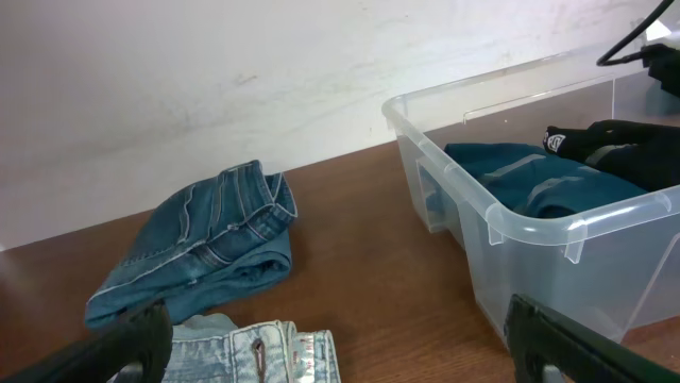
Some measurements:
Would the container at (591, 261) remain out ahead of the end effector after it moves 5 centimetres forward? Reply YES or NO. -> YES.
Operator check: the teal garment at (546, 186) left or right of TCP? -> That's right.
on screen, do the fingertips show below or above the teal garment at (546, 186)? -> In the image, the fingertips are below the teal garment at (546, 186).
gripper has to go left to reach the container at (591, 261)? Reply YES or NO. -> NO.
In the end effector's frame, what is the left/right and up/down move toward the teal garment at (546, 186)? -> Move 6.5 inches right and 1.8 inches down.
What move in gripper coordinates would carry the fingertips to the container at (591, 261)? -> Move the gripper 5.3 inches right, 1.6 inches down and 3.1 inches forward.
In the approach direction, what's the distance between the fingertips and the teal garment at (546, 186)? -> About 7.0 inches.
